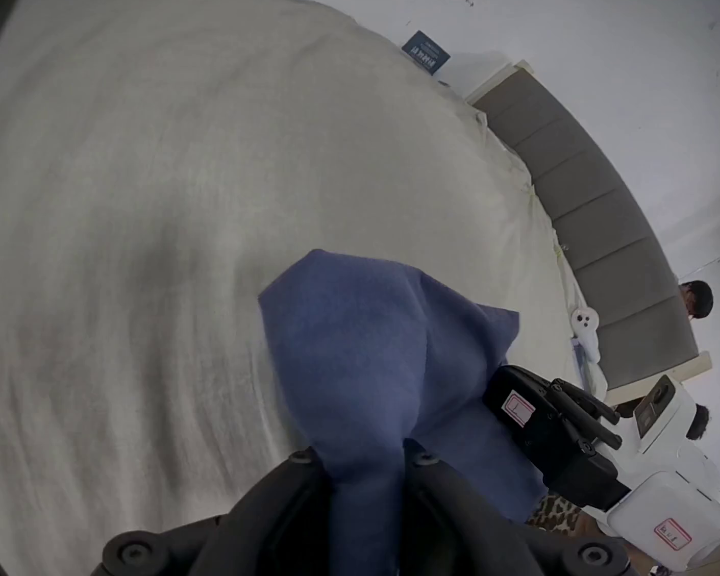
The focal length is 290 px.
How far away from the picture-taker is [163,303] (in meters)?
0.110

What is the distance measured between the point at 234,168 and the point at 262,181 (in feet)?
0.067

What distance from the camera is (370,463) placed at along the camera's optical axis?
0.086m

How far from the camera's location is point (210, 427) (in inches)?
4.11

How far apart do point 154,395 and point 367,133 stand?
0.973 ft

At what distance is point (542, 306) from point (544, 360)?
111 millimetres

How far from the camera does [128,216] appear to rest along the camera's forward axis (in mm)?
110

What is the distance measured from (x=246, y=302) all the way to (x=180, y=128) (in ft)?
0.409

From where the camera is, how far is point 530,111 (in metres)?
0.769

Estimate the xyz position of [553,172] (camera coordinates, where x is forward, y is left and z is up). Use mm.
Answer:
(704, -576, 363)

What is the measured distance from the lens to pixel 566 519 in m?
0.239

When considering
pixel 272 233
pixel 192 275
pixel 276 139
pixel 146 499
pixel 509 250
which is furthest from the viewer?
pixel 509 250

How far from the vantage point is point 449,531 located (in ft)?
0.164

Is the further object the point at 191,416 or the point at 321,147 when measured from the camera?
the point at 321,147

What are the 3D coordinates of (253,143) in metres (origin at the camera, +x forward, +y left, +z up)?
(0.179, 0.074, 0.102)

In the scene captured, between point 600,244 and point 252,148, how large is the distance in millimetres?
815

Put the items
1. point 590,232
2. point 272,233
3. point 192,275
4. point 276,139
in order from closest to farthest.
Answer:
point 192,275 < point 272,233 < point 276,139 < point 590,232

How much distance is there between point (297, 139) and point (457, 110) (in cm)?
67.3

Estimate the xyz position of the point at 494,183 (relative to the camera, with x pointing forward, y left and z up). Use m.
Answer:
(0.526, -0.270, 0.217)

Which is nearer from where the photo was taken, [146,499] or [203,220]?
[146,499]

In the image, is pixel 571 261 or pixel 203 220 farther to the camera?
pixel 571 261

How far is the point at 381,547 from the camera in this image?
6.9cm

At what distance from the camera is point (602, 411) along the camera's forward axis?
14.0 centimetres
